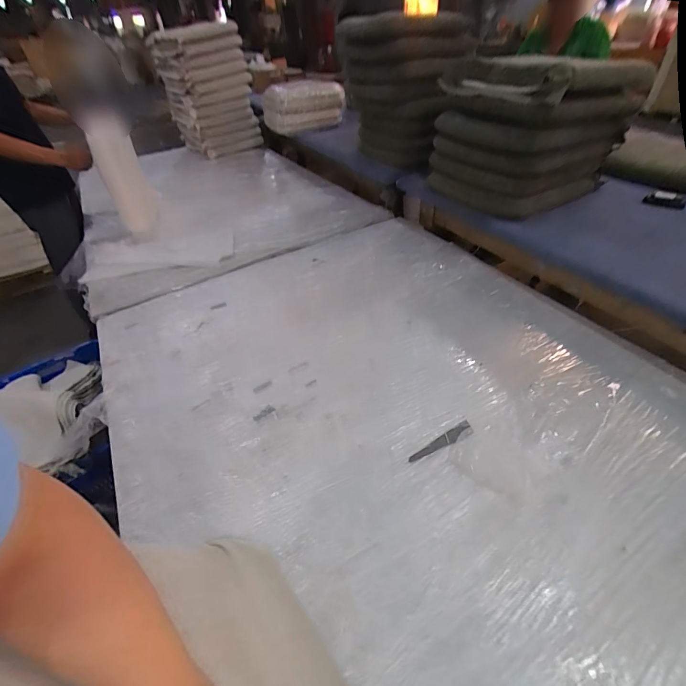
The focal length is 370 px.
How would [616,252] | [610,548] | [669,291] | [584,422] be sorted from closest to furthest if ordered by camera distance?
[610,548]
[584,422]
[669,291]
[616,252]

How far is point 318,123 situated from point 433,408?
195.2 cm

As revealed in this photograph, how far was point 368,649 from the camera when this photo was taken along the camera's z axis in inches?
20.56

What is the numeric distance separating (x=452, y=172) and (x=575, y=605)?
3.845 ft

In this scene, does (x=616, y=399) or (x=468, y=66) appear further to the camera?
(x=468, y=66)

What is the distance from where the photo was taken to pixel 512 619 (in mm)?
533

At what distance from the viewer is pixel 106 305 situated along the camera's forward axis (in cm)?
131.3

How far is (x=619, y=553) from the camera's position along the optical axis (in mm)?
591

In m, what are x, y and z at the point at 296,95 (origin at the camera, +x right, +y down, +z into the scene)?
(-0.249, -1.335, 1.973)

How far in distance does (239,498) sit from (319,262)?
0.864 m

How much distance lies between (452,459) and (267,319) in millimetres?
656

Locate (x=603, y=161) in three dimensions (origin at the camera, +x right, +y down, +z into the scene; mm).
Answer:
(853, -595, 1201)

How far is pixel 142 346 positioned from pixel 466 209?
1125 millimetres

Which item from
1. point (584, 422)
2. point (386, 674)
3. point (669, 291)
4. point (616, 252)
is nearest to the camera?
point (386, 674)

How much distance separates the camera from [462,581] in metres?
0.574

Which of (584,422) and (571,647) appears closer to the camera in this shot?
(571,647)

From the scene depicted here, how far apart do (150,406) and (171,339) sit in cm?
24.1

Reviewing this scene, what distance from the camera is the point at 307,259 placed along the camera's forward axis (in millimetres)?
1329

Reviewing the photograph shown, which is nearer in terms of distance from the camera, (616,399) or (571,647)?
(571,647)

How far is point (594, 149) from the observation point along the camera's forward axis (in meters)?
1.095

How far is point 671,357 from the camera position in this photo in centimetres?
88.1

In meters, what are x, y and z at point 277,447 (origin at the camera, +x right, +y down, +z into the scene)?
(-0.140, 0.223, 0.778)

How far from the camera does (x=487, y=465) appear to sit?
0.700 meters
